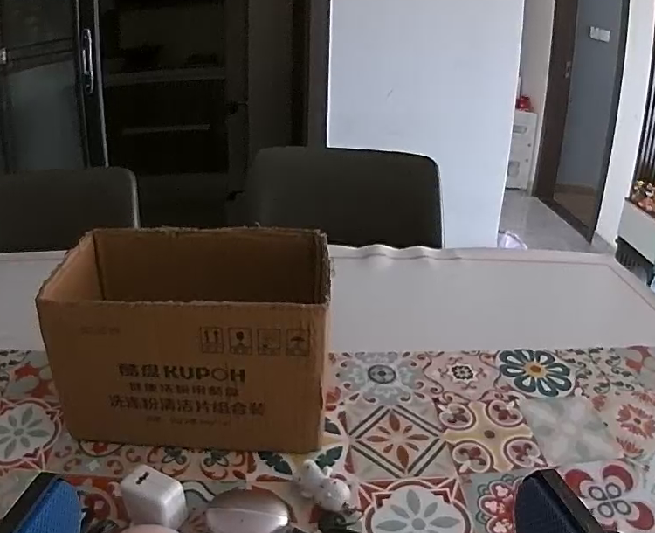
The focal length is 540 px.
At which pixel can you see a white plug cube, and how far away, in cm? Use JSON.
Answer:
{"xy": [153, 495], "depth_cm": 34.9}

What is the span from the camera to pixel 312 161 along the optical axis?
102.4 centimetres

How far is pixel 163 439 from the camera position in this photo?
1.449ft

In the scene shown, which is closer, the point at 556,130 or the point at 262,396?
the point at 262,396

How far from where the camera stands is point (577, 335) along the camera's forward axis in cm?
66.1

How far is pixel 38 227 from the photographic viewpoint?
2.860 feet

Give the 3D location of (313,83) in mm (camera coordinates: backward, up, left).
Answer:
(-1553, 550, 38)

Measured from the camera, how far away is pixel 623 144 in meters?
2.64

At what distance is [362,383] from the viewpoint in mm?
555

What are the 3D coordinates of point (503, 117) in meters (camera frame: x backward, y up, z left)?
(-1.653, 0.493, -0.574)

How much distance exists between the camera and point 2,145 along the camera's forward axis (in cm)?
165.1

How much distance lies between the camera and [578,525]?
8.3 cm

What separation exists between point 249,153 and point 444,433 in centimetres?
152.9

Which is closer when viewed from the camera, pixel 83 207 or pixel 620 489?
pixel 620 489

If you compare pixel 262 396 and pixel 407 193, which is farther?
pixel 407 193

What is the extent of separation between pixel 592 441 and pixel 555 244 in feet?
9.15

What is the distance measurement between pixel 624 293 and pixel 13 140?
187.8 cm

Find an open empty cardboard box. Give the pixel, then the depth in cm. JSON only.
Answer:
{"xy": [192, 360], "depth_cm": 40.3}

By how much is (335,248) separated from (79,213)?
1.487 feet

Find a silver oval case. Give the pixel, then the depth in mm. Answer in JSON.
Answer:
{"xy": [249, 517], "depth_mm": 356}
